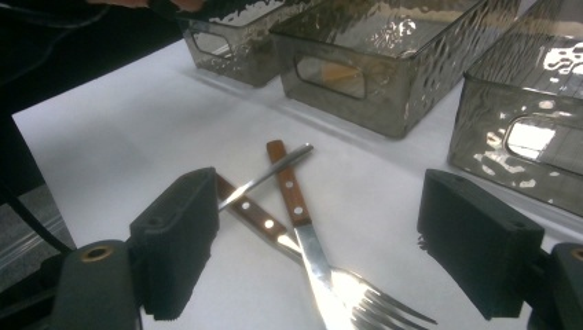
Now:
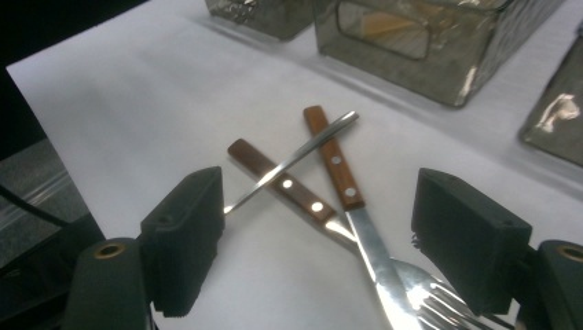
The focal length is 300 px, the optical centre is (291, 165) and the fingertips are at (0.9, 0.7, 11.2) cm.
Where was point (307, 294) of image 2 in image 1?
[255, 300]
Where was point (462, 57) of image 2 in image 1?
[393, 95]
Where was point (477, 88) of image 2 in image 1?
[415, 122]
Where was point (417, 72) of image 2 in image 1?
[362, 109]
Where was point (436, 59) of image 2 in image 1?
[373, 98]
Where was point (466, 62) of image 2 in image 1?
[398, 99]
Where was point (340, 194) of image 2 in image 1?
[290, 213]
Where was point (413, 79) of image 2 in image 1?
[361, 115]
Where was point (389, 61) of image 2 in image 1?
[341, 101]
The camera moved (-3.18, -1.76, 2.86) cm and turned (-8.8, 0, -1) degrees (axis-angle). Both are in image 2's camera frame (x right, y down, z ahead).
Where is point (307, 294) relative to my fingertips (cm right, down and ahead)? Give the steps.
Match in image 1: (255, 300)
Lens distortion: small
Corrected for the turn = (255, 300) rotated by (8.8, 0, 1) degrees = (255, 247)
Parallax in x = 255 - 307 = -52 px
Pixels from centre = 255 - 291 = -36 px
Depth = (focal length * move right - pixels from centre * move ahead) / parallax = (300 * (-3.18) - (-36) * 2.86) / (-52) = (-954 - (-102.96)) / (-52) = -851.04 / (-52) = 16.4 cm
Right of the camera = (x - centre x) * depth / focal length = (307 - 291) * 16.4 / 300 = 0.9 cm
Down from the camera = (y - centre y) * depth / focal length = (294 - 165) * 16.4 / 300 = 7.1 cm
Offset = (right, down, depth) - fingertips = (0.9, 7.1, 16.4) - (0.9, 0.7, 11.2) = (0.0, 6.4, 5.2) cm
Between the fingers? no
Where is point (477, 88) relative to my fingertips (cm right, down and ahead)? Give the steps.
Match in image 1: (415, 122)
Lens distortion: small
Corrected for the turn = (415, 122) rotated by (8.8, 0, 1) degrees = (420, 76)
Parallax in x = 420 - 477 = -57 px
Pixels from centre = 420 - 291 = 129 px
Depth = (focal length * move right - pixels from centre * move ahead) / parallax = (300 * (-3.18) - 129 * 2.86) / (-57) = (-954 - 368.94) / (-57) = -1322.94 / (-57) = 23.2 cm
Right of the camera: about 14.6 cm
Down from the camera: about -6.0 cm
Offset = (right, down, depth) - fingertips = (14.6, -6.0, 23.2) - (0.9, 0.7, 11.2) = (13.7, -6.7, 12.0) cm
Between the fingers? no
